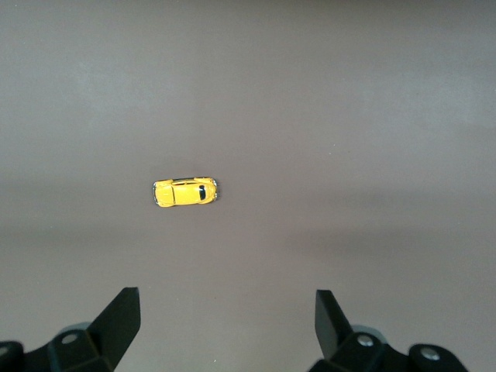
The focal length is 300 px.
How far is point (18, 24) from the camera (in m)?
0.49
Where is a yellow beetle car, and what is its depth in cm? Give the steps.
Pixel: (198, 190)
Endpoints: (153, 194), (216, 189)
Size in the image = √((216 − 153)² + (194 − 189)²) = 63 px
Physical size ≈ 11.0 cm
Distance = focal length × physical size ÷ size in the image = 300 × 11.0 ÷ 63 = 52.4 cm
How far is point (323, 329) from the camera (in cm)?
13.2
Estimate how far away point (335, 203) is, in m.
0.55
